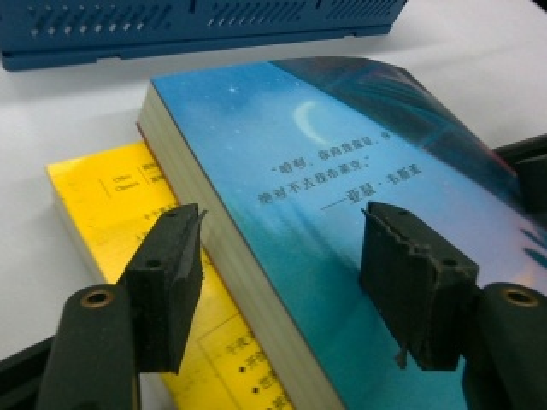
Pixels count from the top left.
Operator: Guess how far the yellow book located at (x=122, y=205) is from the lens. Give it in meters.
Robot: Approx. 0.111 m.
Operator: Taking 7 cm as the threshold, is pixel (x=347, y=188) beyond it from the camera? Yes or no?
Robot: Yes.
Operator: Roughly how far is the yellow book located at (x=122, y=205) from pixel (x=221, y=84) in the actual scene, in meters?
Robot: Approx. 0.056 m.
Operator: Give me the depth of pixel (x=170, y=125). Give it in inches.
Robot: Approx. 4.6 in.
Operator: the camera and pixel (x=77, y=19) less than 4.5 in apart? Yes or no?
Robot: No.
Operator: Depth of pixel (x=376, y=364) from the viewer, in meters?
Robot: Approx. 0.083 m.
